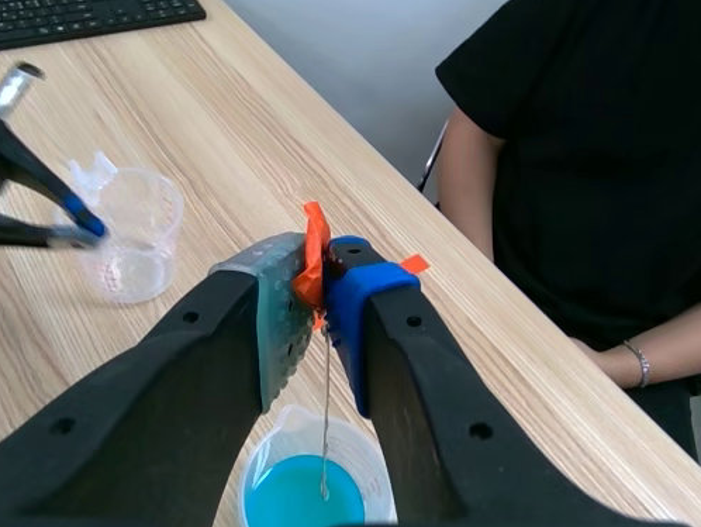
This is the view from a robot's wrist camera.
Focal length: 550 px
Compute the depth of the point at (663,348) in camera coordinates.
Around 66.1 centimetres
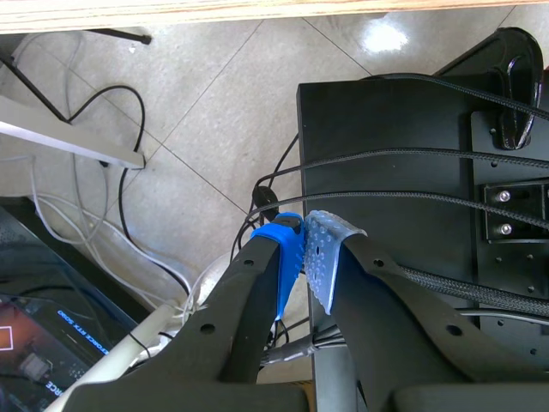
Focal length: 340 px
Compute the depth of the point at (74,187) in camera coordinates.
Around 79.1 centimetres
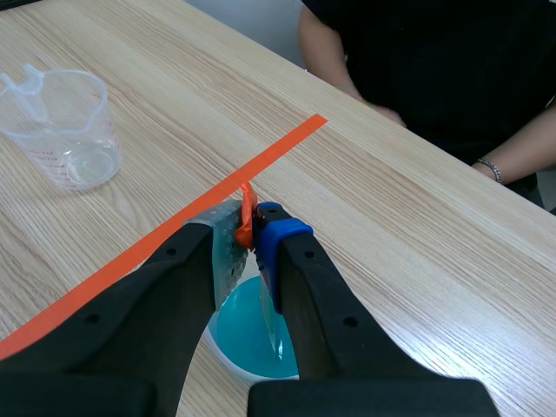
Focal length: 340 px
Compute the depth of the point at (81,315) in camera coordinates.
Around 6.4 centimetres
